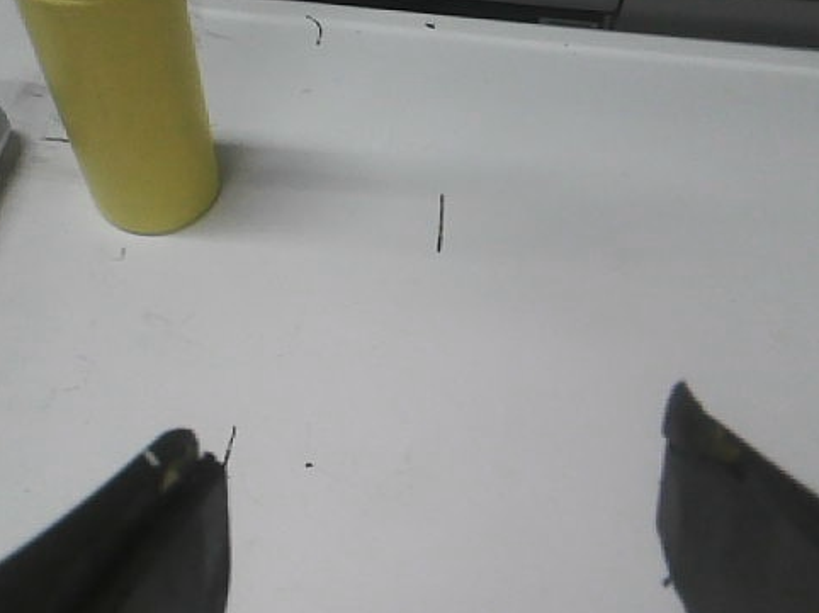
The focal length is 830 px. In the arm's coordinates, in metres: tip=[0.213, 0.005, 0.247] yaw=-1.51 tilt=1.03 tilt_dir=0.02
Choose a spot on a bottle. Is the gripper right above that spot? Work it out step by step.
Bottle: at (121, 90)
Spot straight below the gripper: below the image
Error right in the image ≈ -0.116 m
Error up in the image ≈ 0.210 m
Image right, in the arm's axes = (cos(yaw), sin(yaw)) = (cos(-1.51), sin(-1.51)) = (0.061, -0.998)
Image up, in the arm's axes = (-sin(yaw), cos(yaw)) = (0.998, 0.061)
Move = error right × image right + error up × image up = -0.116 × (0.061, -0.998) + 0.210 × (0.998, 0.061) = (0.203, 0.129) m
Target = tip + move = (0.213, 0.005) + (0.203, 0.129) = (0.416, 0.134) m
Length of the move = √(0.203² + 0.129²) = 0.241 m
Lined up (within 0.02 m)? 0.241 ≥ 0.02, so no
